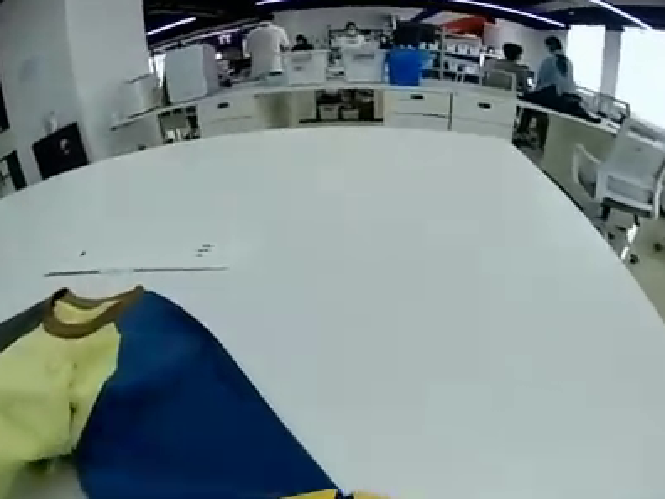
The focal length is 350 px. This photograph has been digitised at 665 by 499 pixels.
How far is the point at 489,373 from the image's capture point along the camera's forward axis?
211 mm

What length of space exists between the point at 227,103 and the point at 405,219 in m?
2.010

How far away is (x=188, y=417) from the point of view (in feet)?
0.604

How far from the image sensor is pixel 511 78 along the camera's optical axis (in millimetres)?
3350

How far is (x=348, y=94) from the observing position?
14.314 ft

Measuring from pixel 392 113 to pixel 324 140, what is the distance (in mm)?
1405

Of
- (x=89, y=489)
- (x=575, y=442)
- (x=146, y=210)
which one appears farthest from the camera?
(x=146, y=210)

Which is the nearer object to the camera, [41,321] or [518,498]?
[518,498]

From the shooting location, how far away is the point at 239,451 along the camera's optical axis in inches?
6.41

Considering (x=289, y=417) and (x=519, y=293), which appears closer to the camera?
(x=289, y=417)

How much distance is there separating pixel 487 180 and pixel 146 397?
0.533 m

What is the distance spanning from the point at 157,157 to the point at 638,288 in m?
0.963

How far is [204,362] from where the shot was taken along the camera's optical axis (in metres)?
0.222

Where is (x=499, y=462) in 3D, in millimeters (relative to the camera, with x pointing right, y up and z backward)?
(95, -115, -155)

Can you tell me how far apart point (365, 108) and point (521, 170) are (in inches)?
162.98

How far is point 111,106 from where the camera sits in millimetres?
2304

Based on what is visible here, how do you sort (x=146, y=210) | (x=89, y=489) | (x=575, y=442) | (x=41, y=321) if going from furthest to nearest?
(x=146, y=210)
(x=41, y=321)
(x=575, y=442)
(x=89, y=489)

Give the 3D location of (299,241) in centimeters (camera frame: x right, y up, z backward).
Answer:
(-3.4, 0.9, -36.7)

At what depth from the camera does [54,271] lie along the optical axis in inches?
14.78

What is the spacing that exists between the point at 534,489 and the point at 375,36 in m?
6.534

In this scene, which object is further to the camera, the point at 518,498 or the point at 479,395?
the point at 479,395

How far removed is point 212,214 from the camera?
446mm

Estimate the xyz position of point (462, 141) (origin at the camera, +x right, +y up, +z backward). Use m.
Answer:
(0.279, 0.247, -0.720)
